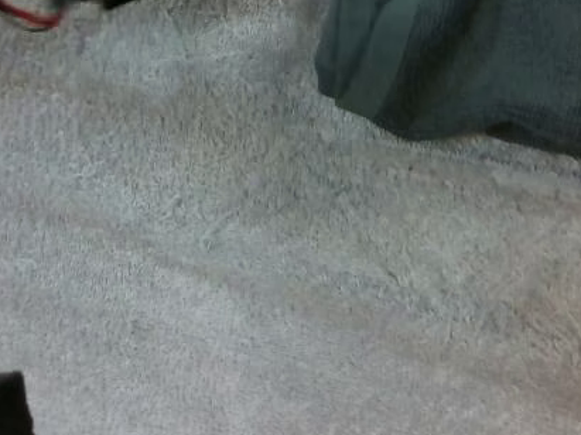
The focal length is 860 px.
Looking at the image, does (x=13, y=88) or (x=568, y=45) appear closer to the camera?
(x=568, y=45)

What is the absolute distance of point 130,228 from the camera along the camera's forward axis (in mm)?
428

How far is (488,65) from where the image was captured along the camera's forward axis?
35.8 centimetres

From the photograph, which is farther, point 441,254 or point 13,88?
point 13,88

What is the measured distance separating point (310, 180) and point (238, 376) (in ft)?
0.315

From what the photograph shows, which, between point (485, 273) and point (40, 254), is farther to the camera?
point (40, 254)

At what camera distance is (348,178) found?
15.10 inches

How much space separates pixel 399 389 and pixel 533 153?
114 mm

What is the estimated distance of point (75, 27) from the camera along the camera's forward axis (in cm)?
45.4

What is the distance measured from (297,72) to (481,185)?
102mm

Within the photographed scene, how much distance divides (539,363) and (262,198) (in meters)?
0.144

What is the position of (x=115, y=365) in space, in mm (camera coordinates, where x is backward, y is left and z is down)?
(-424, 85, 72)

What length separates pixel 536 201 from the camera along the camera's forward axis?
0.348 meters

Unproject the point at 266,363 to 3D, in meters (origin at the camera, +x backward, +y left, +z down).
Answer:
(-0.391, 0.011, 0.066)

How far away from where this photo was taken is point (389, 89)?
37.1 cm

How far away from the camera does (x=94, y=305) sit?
0.432 m

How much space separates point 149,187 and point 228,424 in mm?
121

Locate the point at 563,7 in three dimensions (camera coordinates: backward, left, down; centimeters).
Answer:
(-35.0, -11.2, -8.6)

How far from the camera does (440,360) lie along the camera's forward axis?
359 mm

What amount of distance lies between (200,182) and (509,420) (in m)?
0.179

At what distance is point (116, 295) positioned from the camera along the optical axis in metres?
0.428
